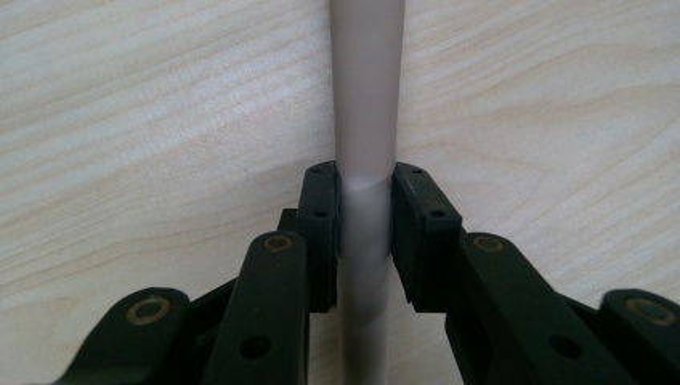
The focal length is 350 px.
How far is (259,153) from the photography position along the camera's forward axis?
11.2 centimetres

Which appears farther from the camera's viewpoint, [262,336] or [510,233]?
[510,233]

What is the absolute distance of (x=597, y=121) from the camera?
11.3 cm

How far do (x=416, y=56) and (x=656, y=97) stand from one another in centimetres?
8.1

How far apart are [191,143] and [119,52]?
38mm

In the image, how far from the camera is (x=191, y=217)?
11.2cm

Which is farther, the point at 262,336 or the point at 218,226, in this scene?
the point at 218,226

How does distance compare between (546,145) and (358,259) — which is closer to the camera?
(358,259)

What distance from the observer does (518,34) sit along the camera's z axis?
4.48 inches

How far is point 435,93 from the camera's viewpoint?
0.371 ft

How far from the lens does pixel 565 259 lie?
11.2 centimetres

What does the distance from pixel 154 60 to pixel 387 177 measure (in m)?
0.085

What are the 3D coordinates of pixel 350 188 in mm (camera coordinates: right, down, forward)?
(3, -1, 90)

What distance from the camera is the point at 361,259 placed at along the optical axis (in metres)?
0.092

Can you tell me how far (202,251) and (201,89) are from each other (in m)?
0.052

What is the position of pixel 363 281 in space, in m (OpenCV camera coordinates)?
(0.006, 0.024, 0.093)

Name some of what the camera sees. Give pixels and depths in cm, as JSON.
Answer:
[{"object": "pale round wooden handle", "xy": [364, 103], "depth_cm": 8.2}]

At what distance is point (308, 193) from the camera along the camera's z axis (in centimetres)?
8.4
